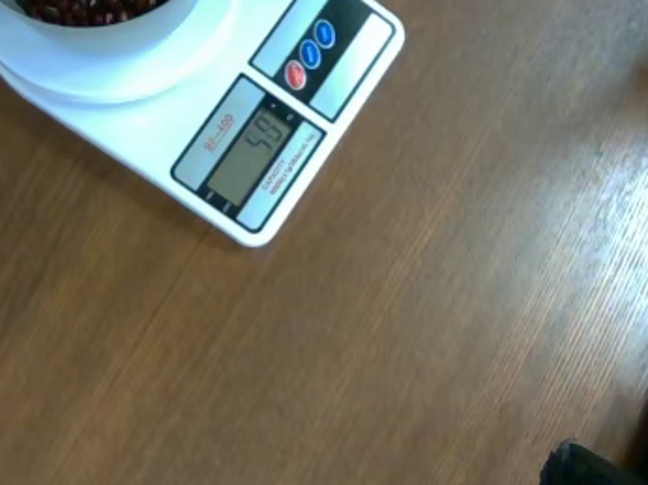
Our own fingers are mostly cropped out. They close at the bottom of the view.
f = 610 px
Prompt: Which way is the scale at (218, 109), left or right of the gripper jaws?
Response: left

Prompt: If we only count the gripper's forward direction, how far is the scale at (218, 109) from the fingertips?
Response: ~24.8 centimeters

